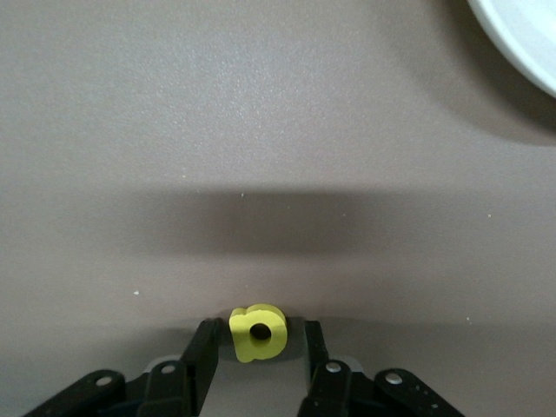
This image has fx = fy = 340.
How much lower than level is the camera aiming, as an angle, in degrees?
Around 81°

